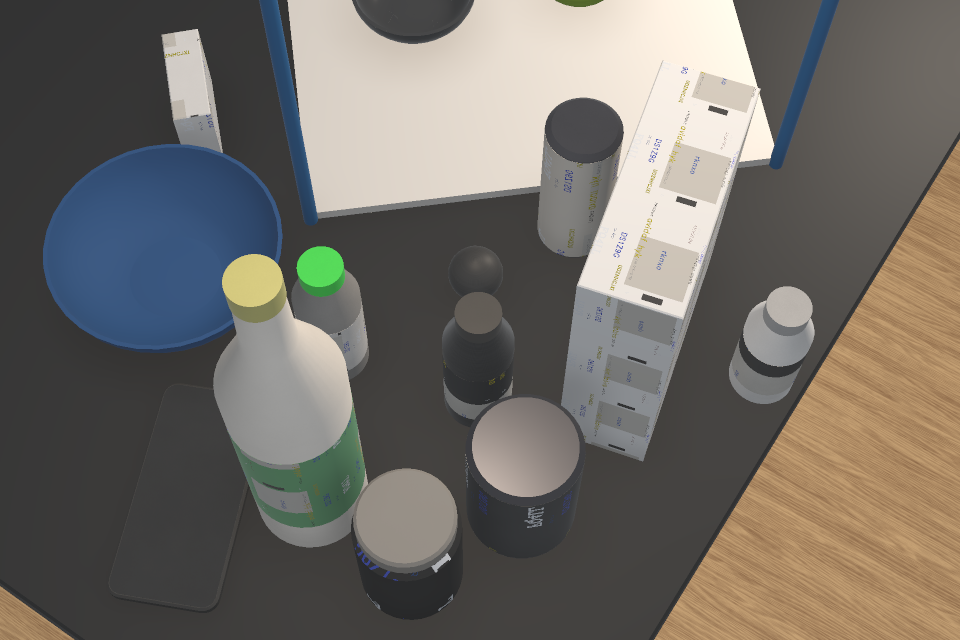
which one is more distant the jar at (408, 543) or the bowl at (157, 245)
I think the bowl.
At what distance from the camera does the spot at pixel (953, 328) appear?
The spot at pixel (953, 328) sits about 2007 mm away.
is the camera less than 2200 mm away from the spot at pixel (341, 151)
Yep.
From the camera's point of view, is the spot at pixel (469, 112) or the bottle at (476, 357) farther away?
I think the spot at pixel (469, 112).
Could you estimate how far the spot at pixel (914, 442) is from the camera?
About 1927 mm from the camera.
